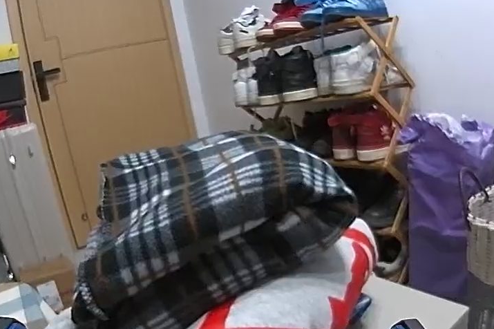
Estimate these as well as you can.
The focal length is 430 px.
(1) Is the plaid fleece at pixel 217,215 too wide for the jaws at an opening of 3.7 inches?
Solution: Yes.
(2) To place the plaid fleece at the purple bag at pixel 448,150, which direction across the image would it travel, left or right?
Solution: Right.
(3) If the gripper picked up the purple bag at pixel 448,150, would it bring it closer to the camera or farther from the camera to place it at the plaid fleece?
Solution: Closer.
